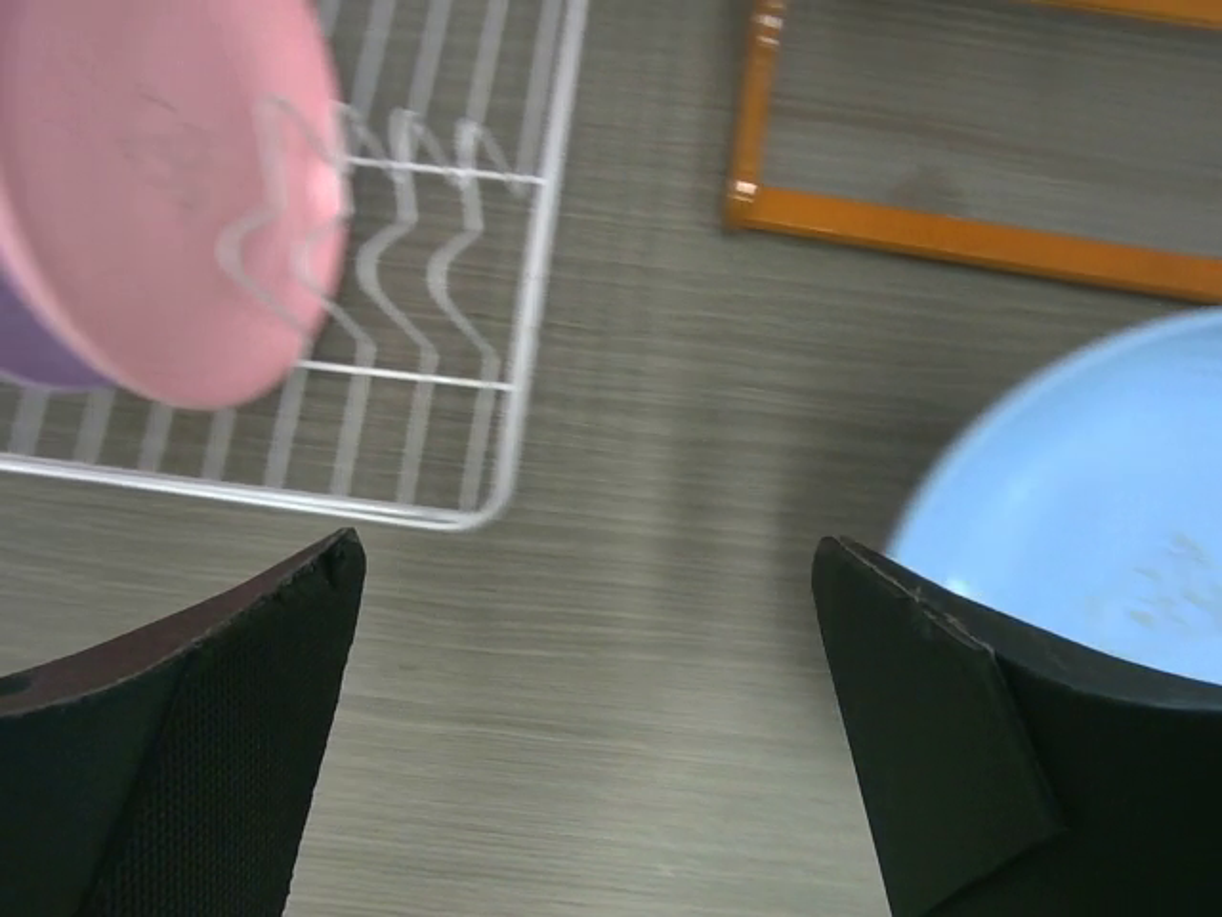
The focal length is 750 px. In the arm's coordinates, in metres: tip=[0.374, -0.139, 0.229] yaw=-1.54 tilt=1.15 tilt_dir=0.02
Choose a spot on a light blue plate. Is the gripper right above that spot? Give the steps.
Light blue plate: at (1072, 514)
Going straight down, the gripper lands at: (588, 620)
Gap right in the picture ≈ 0.154 m
Gap up in the picture ≈ 0.024 m
Picture right, in the arm's axes = (cos(yaw), sin(yaw)) = (cos(-1.54), sin(-1.54)) = (0.031, -1.000)
Picture up, in the arm's axes = (-sin(yaw), cos(yaw)) = (1.000, 0.031)
Move = gap right * picture right + gap up * picture up = 0.154 * (0.031, -1.000) + 0.024 * (1.000, 0.031) = (0.029, -0.153) m
Target = tip + move = (0.374, -0.139) + (0.029, -0.153) = (0.403, -0.292) m
Length of the move = sqrt(0.029^2 + (-0.153)^2) = 0.156 m
Lined up (within 0.02 m)? 0.156 >= 0.02, so no
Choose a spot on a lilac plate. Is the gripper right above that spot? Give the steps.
Lilac plate: at (35, 358)
Going straight down, the gripper lands at: (588, 620)
Gap right in the picture ≈ -0.202 m
Gap up in the picture ≈ 0.086 m
Picture right, in the arm's axes = (cos(yaw), sin(yaw)) = (cos(-1.54), sin(-1.54)) = (0.031, -1.000)
Picture up, in the arm's axes = (-sin(yaw), cos(yaw)) = (1.000, 0.031)
Move = gap right * picture right + gap up * picture up = -0.202 * (0.031, -1.000) + 0.086 * (1.000, 0.031) = (0.080, 0.205) m
Target = tip + move = (0.374, -0.139) + (0.080, 0.205) = (0.454, 0.066) m
Length of the move = sqrt(0.080^2 + 0.205^2) = 0.220 m
Lined up (within 0.02 m)? 0.220 >= 0.02, so no
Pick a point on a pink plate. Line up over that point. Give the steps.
Pink plate: at (134, 153)
Going straight down, the gripper lands at: (588, 620)
Gap right in the picture ≈ -0.165 m
Gap up in the picture ≈ 0.157 m
Picture right, in the arm's axes = (cos(yaw), sin(yaw)) = (cos(-1.54), sin(-1.54)) = (0.031, -1.000)
Picture up, in the arm's axes = (-sin(yaw), cos(yaw)) = (1.000, 0.031)
Move = gap right * picture right + gap up * picture up = -0.165 * (0.031, -1.000) + 0.157 * (1.000, 0.031) = (0.152, 0.170) m
Target = tip + move = (0.374, -0.139) + (0.152, 0.170) = (0.526, 0.031) m
Length of the move = sqrt(0.152^2 + 0.170^2) = 0.228 m
Already lined up (within 0.02 m)? 0.228 >= 0.02, so no
